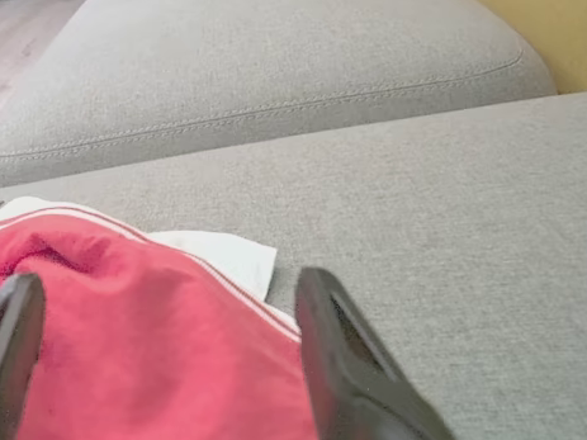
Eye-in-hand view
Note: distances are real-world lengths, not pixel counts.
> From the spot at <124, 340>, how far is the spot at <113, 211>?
~180 mm
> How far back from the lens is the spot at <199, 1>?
~777 mm
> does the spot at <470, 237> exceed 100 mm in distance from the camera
yes
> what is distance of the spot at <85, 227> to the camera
~183 mm
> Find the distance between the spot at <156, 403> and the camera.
~155 mm
